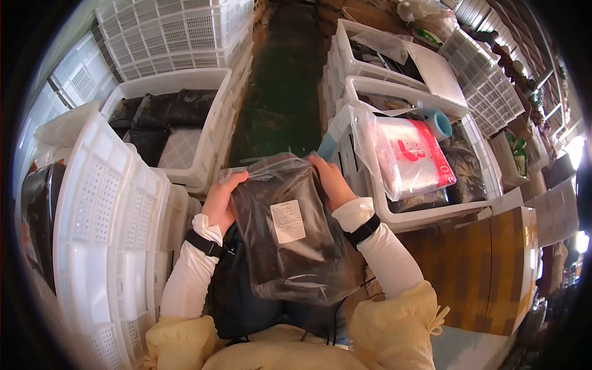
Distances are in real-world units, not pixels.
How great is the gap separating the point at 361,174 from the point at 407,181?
12.0cm

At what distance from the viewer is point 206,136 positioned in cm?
44.5

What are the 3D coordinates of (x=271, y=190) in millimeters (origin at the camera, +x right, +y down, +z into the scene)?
(-54, 3, 322)

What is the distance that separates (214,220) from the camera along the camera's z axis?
10.91 inches

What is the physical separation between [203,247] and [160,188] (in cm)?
13.2

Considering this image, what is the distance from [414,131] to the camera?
423mm

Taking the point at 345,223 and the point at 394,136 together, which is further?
the point at 394,136

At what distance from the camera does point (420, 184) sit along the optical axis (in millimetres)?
358

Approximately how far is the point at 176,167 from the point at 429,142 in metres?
0.738

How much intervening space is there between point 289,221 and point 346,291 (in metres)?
0.210

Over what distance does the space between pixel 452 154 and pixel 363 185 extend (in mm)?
357

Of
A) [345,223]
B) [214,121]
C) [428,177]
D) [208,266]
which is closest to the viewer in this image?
[208,266]

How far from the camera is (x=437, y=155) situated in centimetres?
41.6

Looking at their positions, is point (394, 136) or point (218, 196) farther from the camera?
point (394, 136)

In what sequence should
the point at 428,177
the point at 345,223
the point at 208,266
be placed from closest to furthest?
the point at 208,266 < the point at 345,223 < the point at 428,177

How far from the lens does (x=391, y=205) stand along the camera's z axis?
14.65 inches

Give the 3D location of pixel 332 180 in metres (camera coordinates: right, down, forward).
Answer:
(0.052, -0.014, 0.330)

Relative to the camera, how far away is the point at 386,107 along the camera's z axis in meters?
0.473

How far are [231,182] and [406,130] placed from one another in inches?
16.54

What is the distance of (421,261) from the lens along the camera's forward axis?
1.836ft

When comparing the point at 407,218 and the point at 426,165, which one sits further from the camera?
the point at 426,165

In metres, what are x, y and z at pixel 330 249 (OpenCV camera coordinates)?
(0.053, 0.116, 0.349)

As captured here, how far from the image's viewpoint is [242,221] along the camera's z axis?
0.309 m
